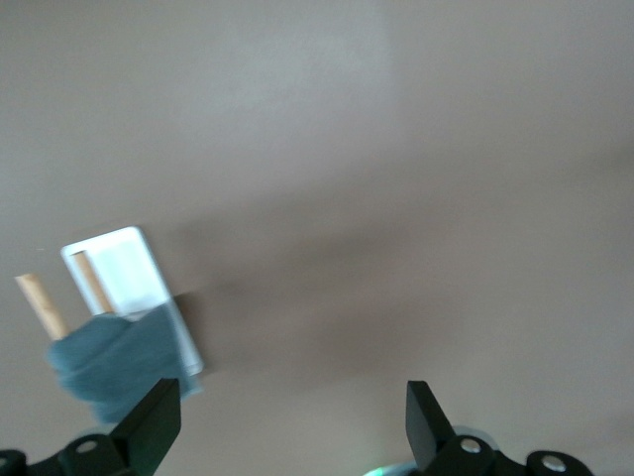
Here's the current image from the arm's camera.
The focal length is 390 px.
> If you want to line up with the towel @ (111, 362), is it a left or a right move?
left
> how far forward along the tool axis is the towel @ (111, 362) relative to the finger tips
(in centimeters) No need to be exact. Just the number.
28
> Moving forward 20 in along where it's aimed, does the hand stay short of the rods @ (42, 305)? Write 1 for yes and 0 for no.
0
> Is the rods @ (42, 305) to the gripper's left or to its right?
left
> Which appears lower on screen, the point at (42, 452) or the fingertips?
the point at (42, 452)
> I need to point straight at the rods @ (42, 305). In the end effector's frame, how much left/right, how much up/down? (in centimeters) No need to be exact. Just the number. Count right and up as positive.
(-29, -3)
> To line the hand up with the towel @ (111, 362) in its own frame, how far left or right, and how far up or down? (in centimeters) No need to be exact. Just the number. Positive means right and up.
(-24, -11)
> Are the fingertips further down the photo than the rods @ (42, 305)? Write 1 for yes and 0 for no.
1
